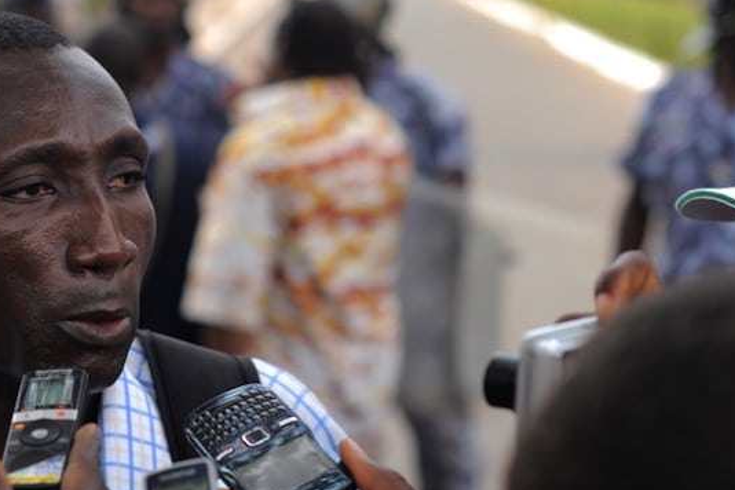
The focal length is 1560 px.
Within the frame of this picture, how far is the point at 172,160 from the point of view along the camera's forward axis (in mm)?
4608

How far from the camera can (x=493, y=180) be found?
15.3 meters

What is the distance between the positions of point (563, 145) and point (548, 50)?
14991 millimetres

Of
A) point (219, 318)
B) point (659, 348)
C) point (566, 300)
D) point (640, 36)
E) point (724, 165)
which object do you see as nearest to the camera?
point (659, 348)

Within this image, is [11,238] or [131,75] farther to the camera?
[131,75]

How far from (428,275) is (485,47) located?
27.6m

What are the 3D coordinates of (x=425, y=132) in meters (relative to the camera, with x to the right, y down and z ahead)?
(0.21, -0.41, 5.72)

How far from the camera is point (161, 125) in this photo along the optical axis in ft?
15.3

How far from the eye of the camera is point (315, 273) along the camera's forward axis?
4.51 meters

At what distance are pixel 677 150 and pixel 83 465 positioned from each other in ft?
13.6

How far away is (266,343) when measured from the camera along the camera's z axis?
15.1ft

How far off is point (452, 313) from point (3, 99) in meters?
4.01

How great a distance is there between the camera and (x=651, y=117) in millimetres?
5486

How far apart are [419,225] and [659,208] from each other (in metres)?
0.85

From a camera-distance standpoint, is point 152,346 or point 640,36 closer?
point 152,346

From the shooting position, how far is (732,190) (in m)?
2.19

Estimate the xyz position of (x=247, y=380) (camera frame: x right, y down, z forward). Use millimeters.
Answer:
(-152, 171, 1956)

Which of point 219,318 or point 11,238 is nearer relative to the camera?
point 11,238

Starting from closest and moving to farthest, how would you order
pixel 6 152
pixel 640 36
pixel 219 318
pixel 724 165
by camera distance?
pixel 6 152, pixel 219 318, pixel 724 165, pixel 640 36

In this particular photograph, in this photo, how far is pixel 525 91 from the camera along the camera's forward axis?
24.6m

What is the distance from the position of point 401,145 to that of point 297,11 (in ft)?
1.94

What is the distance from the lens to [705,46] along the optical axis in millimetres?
5598

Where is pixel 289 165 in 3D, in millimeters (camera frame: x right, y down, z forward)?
(-223, -226, 4444)
